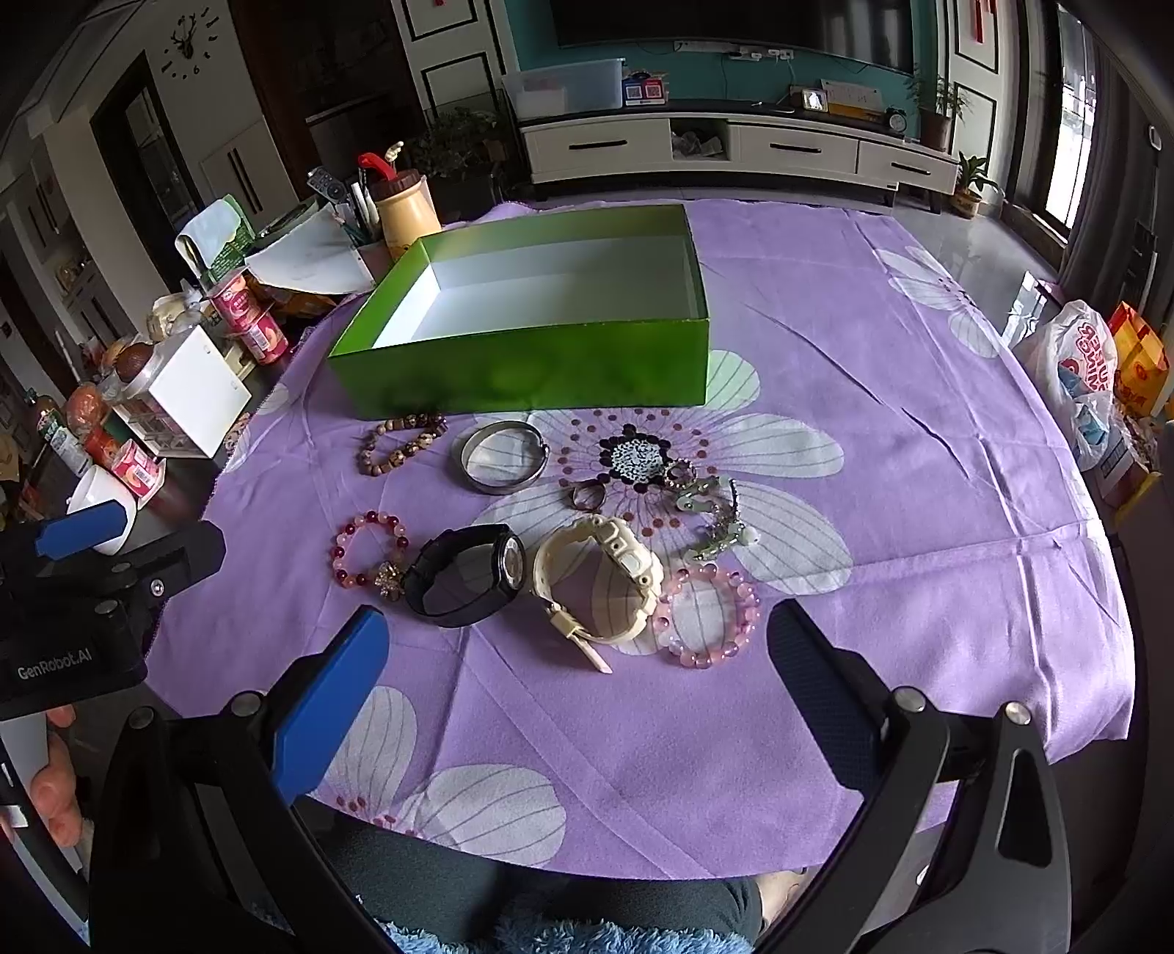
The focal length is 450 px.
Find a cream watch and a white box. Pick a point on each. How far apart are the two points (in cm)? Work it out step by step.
Cream watch: at (613, 534), depth ≈ 21.4 cm
White box: at (197, 425), depth ≈ 36.0 cm
Offset across the image ≈ 44.3 cm
Depth offset = 36.0 − 21.4 = 14.6 cm
Total distance = √(offset across the image² + depth offset²) = √(44.3² + 14.6²) = 46.6 cm
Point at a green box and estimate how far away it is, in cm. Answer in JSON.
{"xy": [556, 310], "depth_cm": 40.1}
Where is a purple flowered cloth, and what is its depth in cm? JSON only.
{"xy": [915, 494], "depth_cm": 23.7}
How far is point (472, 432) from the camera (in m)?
0.33
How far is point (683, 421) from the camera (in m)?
0.30
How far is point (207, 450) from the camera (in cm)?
37.6
